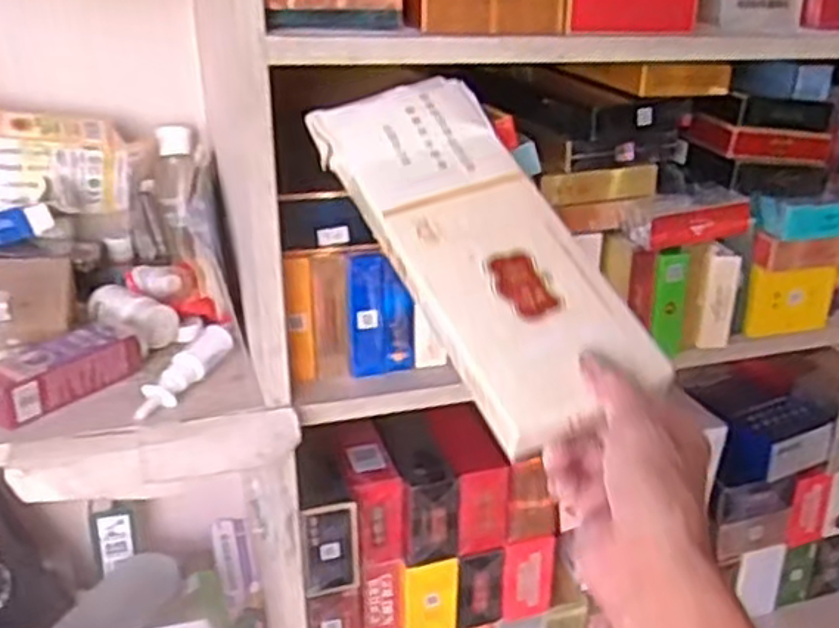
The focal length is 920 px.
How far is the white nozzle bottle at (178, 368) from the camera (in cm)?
70.3
